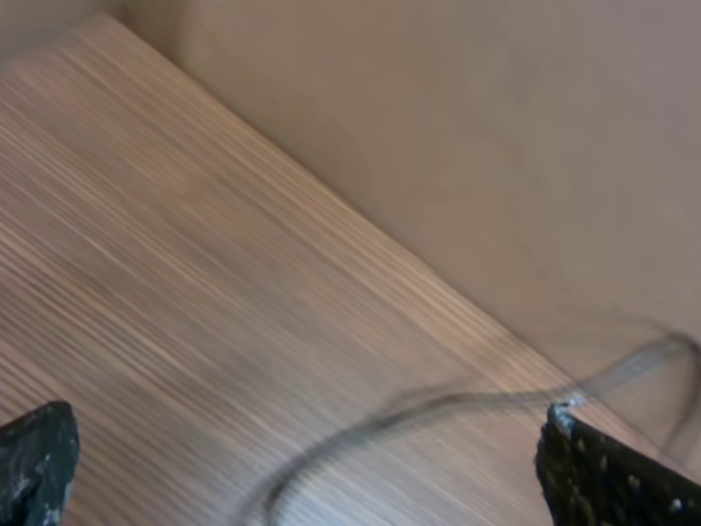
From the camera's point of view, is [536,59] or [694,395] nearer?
[536,59]

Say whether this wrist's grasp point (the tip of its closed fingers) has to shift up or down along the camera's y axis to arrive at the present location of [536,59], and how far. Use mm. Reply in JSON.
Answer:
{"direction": "up", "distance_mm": 128}

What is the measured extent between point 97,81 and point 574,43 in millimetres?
264

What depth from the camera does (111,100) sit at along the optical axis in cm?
27.9

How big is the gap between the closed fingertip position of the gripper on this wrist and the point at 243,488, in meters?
0.154

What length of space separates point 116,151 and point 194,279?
0.298ft

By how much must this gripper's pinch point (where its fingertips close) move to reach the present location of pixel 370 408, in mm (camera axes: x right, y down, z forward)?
(19, 49, 178)

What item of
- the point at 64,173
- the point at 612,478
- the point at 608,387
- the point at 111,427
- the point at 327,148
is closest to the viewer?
the point at 612,478

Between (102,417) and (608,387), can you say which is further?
(608,387)

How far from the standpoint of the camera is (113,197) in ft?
0.832

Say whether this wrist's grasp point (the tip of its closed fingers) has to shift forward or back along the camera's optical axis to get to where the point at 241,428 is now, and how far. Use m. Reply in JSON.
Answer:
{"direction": "forward", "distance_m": 0.139}

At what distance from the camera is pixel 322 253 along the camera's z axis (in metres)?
0.304

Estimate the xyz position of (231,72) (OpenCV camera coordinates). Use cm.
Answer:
(-7.8, -12.5, 30.4)

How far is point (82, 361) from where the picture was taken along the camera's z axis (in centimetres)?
21.2

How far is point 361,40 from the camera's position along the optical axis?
0.254m

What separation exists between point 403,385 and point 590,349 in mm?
137

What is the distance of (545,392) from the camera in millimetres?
341

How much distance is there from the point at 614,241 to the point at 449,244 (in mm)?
94

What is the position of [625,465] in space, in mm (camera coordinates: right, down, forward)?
(41, 31, 74)

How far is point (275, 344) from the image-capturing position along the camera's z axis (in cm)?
26.2

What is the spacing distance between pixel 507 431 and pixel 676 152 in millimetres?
186

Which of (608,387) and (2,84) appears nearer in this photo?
(2,84)

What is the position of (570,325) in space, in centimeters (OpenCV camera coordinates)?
(14.4, 4.1, 32.4)

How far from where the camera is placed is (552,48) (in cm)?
22.0

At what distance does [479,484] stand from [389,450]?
0.205 ft

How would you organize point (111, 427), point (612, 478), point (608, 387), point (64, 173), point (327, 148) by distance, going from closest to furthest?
point (612, 478)
point (111, 427)
point (64, 173)
point (327, 148)
point (608, 387)

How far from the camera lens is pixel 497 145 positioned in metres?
0.262
